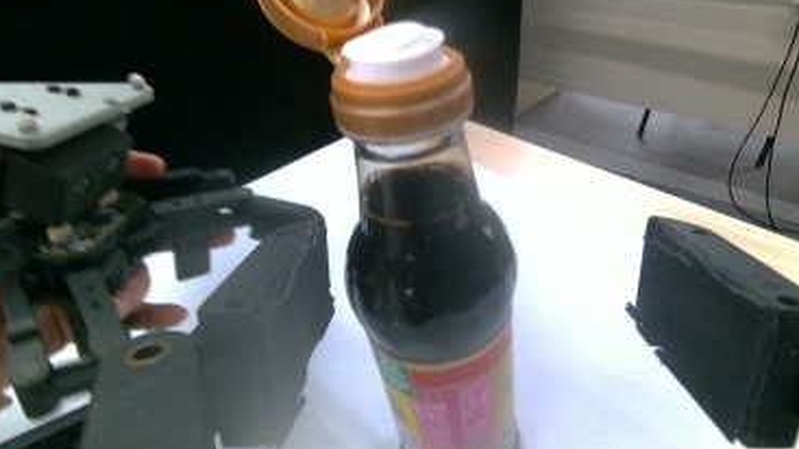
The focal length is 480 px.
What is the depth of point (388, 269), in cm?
15.6
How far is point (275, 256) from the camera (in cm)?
8.1
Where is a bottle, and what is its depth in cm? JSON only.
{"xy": [429, 260], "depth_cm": 15.3}
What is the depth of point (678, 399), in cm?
28.4
